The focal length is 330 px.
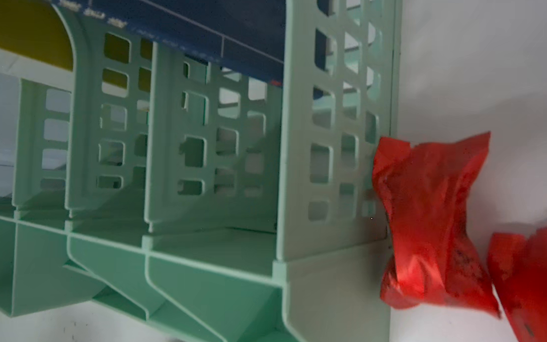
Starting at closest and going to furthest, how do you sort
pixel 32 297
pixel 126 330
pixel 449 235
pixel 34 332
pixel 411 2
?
pixel 449 235
pixel 411 2
pixel 32 297
pixel 126 330
pixel 34 332

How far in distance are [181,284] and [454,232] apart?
134 millimetres

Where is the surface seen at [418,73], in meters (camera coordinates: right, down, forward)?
(0.078, -0.049, 0.168)

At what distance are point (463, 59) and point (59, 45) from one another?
0.750 ft

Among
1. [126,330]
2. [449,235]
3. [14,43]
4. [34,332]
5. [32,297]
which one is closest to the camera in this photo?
[449,235]

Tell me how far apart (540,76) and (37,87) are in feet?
1.096

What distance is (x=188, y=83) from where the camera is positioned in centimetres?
18.4

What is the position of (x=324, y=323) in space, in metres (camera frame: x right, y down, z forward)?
(0.021, 0.058, 0.132)

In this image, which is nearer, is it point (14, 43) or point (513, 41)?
point (513, 41)

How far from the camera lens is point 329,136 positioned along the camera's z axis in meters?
0.135

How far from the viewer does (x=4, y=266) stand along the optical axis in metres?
0.339

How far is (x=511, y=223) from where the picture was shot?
5.26 inches

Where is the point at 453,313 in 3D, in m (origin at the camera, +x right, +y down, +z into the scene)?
(0.090, 0.067, 0.149)

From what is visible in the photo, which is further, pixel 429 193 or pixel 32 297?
pixel 32 297

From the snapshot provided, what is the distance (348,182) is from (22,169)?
25.1 cm

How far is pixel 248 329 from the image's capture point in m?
0.206

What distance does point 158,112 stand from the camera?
0.575 ft

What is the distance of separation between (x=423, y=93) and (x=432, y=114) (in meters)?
0.012

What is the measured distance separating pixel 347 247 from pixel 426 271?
0.037 meters

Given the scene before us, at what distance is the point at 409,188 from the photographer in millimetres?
133

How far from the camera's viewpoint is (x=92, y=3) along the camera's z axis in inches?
5.54

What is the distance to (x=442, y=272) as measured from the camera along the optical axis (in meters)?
0.116

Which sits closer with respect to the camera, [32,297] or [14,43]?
[14,43]
